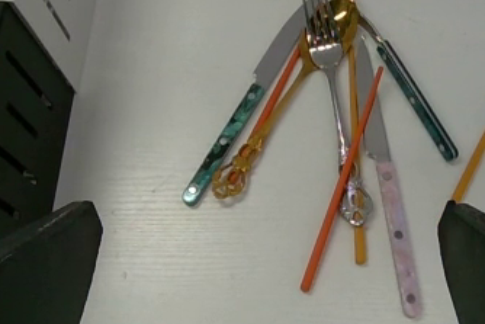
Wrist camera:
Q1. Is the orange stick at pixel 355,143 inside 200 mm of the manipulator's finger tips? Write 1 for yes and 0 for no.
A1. 0

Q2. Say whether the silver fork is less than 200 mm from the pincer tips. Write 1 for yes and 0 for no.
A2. 0

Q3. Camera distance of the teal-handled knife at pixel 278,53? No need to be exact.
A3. 492 mm.

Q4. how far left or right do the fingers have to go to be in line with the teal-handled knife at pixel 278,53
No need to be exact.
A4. 9 mm to the right.

